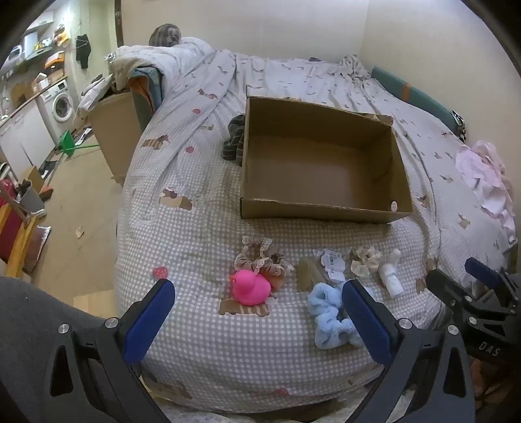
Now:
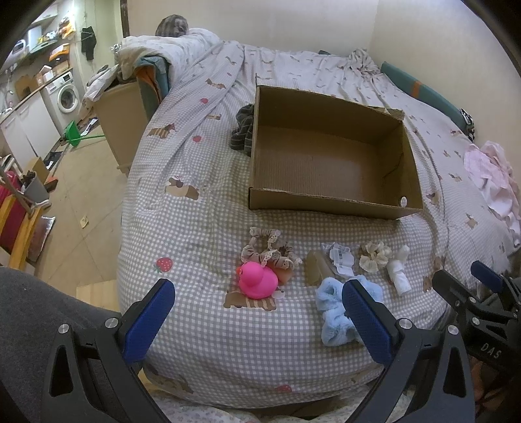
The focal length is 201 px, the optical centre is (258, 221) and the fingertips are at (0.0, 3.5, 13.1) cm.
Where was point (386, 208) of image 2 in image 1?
[376, 213]
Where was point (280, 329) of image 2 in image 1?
[274, 334]
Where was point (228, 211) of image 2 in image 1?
[221, 221]
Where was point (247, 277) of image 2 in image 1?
[240, 284]
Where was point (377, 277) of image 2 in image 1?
[369, 281]
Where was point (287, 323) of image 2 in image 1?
[280, 328]
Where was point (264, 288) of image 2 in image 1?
[258, 294]
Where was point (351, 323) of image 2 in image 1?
[346, 325]
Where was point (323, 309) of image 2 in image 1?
[315, 314]
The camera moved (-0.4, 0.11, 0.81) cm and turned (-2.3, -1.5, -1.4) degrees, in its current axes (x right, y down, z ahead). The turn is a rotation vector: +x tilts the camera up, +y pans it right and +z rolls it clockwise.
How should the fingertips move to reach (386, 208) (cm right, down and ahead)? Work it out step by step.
Same point in image 1: (376, 213)
Lens distortion: too large to triangulate
Estimated depth ≈ 24.9 cm
Right of the camera ≈ 18.6 cm
Down from the camera ≈ -2.0 cm
From the fingertips = (right, down, depth) - fingertips = (18.6, -2.0, 24.9) - (0.0, 3.5, 13.1) = (18.6, -5.5, 11.8) cm
Between the fingers? no
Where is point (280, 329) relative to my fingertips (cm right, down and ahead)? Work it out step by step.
Same point in image 1: (274, 334)
Lens distortion: too large to triangulate
Estimated depth ≈ 20.2 cm
Right of the camera ≈ 2.5 cm
Down from the camera ≈ 12.2 cm
From the fingertips = (right, down, depth) - fingertips = (2.5, 12.2, 20.2) - (0.0, 3.5, 13.1) = (2.5, 8.7, 7.1) cm
Between the fingers? no
